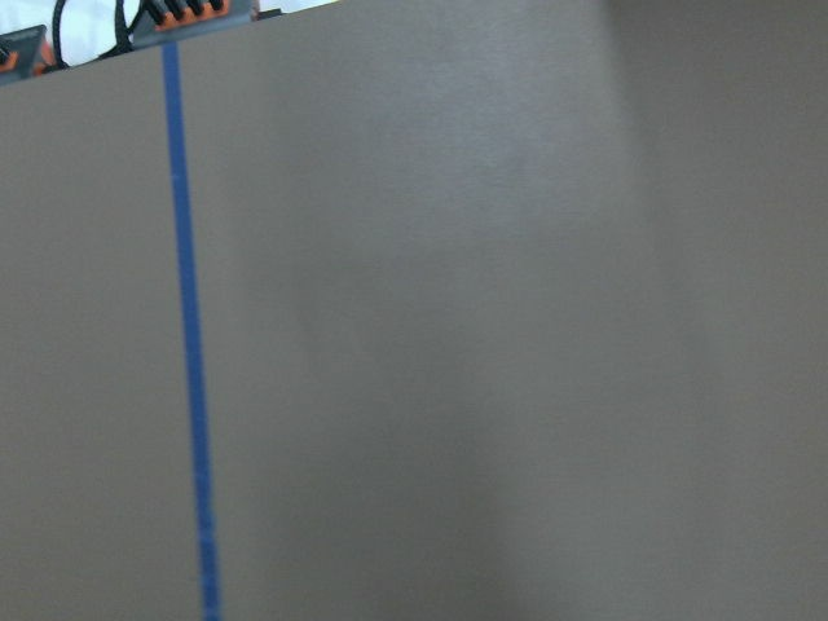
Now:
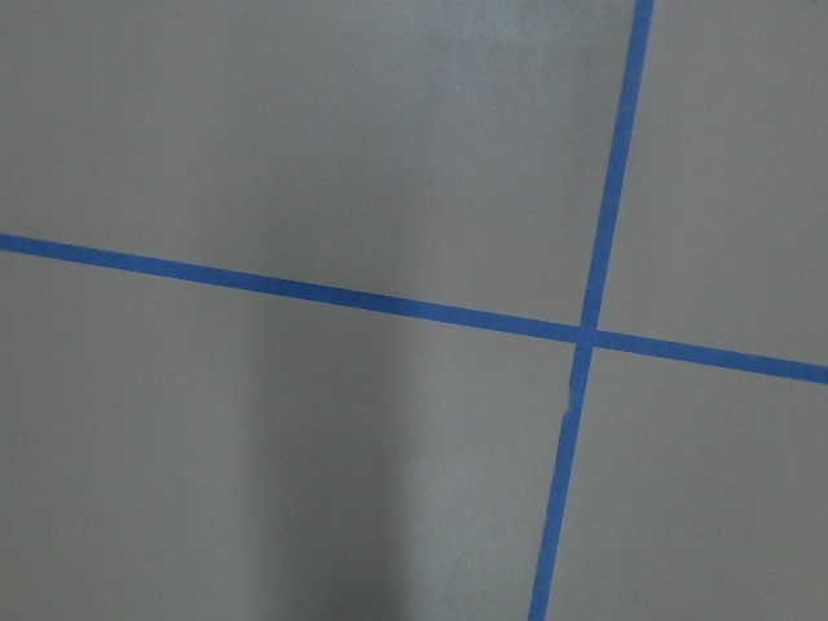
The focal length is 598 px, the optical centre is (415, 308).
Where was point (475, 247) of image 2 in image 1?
out of view
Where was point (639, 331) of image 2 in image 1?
out of view
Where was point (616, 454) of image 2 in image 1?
out of view
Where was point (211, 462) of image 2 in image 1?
out of view
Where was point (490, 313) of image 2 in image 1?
out of view
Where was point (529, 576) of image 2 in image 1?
out of view
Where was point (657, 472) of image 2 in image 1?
out of view
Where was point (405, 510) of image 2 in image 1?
out of view
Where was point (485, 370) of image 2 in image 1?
out of view
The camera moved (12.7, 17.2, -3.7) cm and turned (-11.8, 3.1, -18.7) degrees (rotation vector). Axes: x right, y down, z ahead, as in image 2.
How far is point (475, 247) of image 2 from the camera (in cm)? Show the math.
Match in image 1: out of view, so can't triangulate
Depth ≈ 34.5 cm
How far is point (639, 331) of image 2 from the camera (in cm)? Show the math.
Match in image 1: out of view, so can't triangulate
Depth ≈ 34.2 cm
